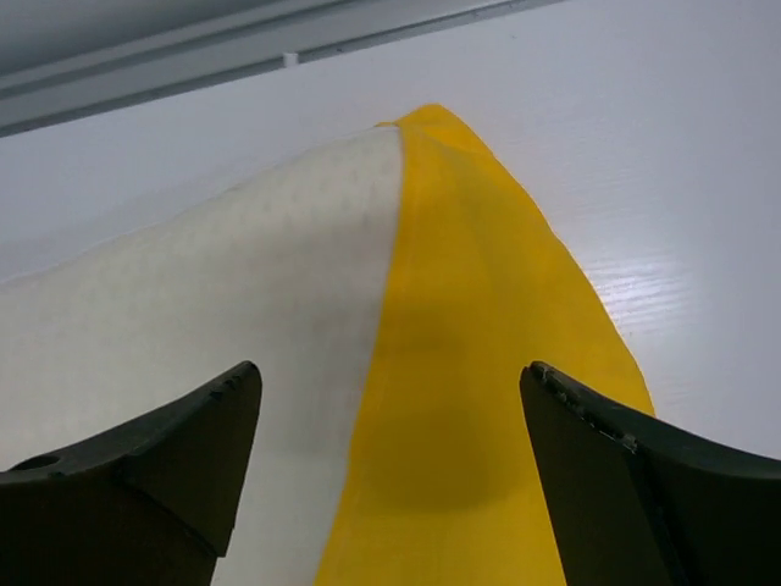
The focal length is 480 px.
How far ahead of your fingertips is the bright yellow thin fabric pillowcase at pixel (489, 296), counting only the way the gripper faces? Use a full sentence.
Along the tool axis, the bright yellow thin fabric pillowcase at pixel (489, 296) sits beyond the tool tip by 91 millimeters.
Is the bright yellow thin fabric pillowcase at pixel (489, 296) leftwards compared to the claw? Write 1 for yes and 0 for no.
0
